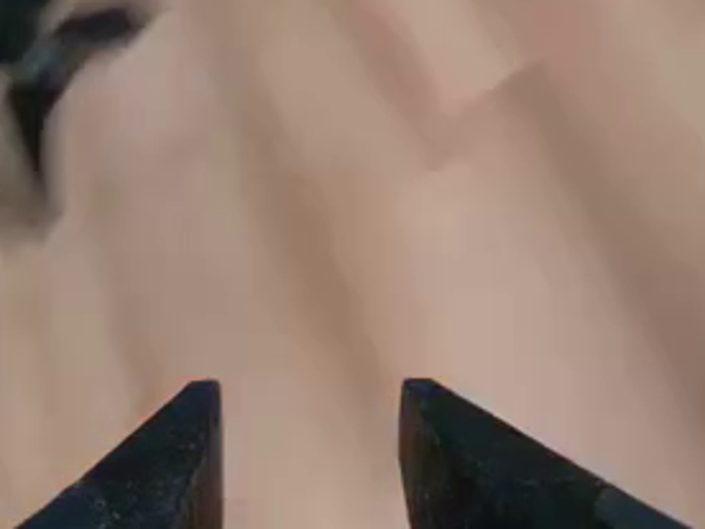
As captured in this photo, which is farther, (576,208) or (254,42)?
(254,42)

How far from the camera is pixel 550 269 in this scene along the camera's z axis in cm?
39.6

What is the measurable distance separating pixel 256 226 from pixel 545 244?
160mm

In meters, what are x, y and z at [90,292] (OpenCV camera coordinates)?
(-0.165, 0.018, 0.504)

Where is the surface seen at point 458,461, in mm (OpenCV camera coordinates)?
(10, 20, 86)

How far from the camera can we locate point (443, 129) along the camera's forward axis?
0.445 metres

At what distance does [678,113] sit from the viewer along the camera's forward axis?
15.72 inches

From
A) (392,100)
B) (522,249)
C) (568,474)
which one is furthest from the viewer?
(392,100)

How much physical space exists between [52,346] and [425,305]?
241mm

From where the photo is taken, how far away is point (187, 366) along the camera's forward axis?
0.455 meters

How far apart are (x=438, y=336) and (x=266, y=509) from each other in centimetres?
12.0

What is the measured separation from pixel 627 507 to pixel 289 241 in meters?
0.391

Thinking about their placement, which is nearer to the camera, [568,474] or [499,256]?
[568,474]

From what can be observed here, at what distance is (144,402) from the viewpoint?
0.458 meters

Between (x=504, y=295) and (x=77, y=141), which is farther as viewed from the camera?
(x=77, y=141)

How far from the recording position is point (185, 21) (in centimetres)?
55.7

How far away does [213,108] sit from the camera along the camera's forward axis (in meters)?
0.517

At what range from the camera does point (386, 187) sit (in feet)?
1.465

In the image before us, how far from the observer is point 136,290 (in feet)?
1.605

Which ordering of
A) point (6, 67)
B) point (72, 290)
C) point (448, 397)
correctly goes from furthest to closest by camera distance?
point (72, 290), point (6, 67), point (448, 397)

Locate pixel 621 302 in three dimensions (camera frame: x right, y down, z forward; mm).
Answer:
(115, 17, 378)

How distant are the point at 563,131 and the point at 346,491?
0.663 ft

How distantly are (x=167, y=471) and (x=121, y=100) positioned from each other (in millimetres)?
516
